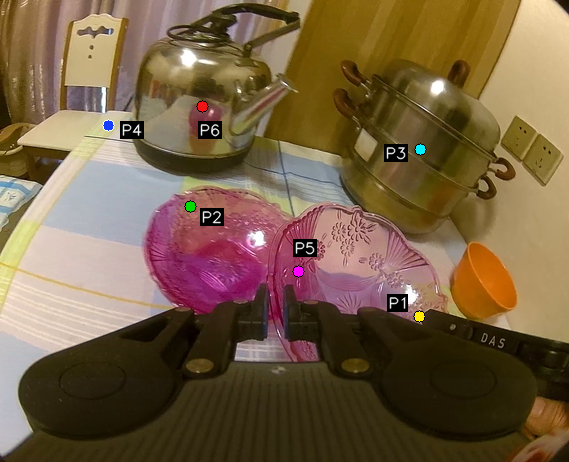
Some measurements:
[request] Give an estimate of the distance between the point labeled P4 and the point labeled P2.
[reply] ~310 mm
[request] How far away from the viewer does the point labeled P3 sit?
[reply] ~348 mm
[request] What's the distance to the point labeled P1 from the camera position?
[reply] ~203 mm
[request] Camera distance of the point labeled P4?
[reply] ~418 mm
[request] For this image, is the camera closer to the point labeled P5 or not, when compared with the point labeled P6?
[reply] Yep
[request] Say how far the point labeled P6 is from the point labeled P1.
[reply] ~354 mm
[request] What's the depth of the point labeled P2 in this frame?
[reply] ~301 mm
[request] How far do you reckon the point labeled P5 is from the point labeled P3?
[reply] ~288 mm
